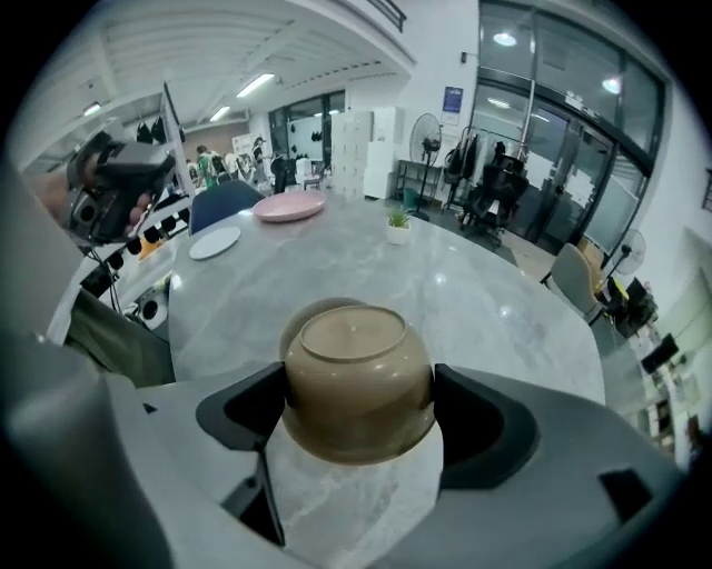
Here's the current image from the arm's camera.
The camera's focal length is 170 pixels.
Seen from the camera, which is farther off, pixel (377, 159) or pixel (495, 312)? My answer is pixel (377, 159).
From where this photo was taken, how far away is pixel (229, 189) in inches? About 26 inches from the camera.
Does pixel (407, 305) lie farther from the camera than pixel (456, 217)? No.
